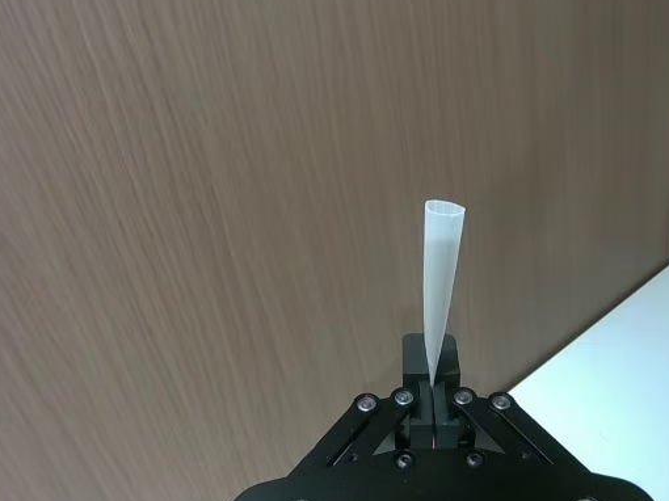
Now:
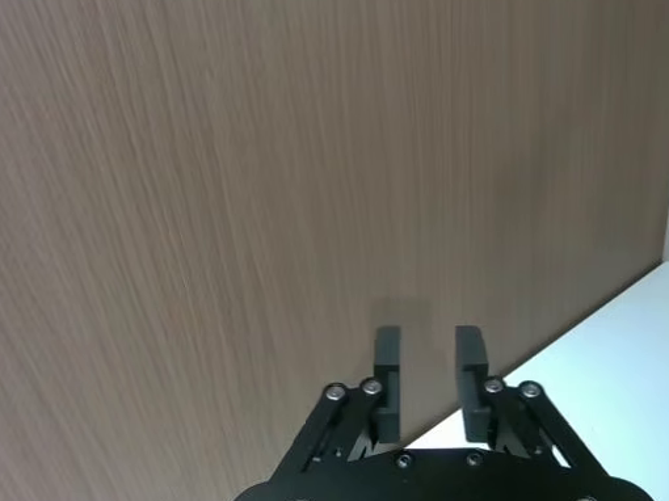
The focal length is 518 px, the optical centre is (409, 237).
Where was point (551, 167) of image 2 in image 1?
[547, 177]
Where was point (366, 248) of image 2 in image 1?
[365, 270]
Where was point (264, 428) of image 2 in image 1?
[277, 446]
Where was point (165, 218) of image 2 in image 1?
[170, 257]
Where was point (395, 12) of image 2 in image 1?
[378, 45]
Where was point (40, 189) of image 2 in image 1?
[53, 240]
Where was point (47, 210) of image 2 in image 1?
[62, 258]
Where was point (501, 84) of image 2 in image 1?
[490, 102]
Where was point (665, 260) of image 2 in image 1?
out of view
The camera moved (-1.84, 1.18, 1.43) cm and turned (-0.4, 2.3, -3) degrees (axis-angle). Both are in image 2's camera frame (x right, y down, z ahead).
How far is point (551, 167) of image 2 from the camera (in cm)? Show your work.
Match in image 1: (547, 177)
Lens distortion: small
With the camera's turn undone = (547, 177) rotated by (0.4, -2.3, 3) degrees = (528, 181)
Disparity in x = 528 - 551 = -23 px
Pixels from centre = 528 - 409 = 119 px
Depth = (focal length * move right - pixels from centre * move ahead) / disparity = (518 * (-1.84) - 119 * 1.43) / (-23) = (-953.12 - 170.17) / (-23) = -1123.29 / (-23) = 48.8 cm
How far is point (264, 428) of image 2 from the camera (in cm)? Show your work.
Match in image 1: (277, 446)
Lens distortion: small
With the camera's turn undone = (277, 446) rotated by (0.4, -2.3, 3) degrees = (244, 436)
Disparity in x = 244 - 264 = -20 px
Pixels from centre = 244 - 409 = -165 px
Depth = (focal length * move right - pixels from centre * move ahead) / disparity = (518 * (-1.84) - (-165) * 1.43) / (-20) = (-953.12 - (-235.95)) / (-20) = -717.17 / (-20) = 35.9 cm
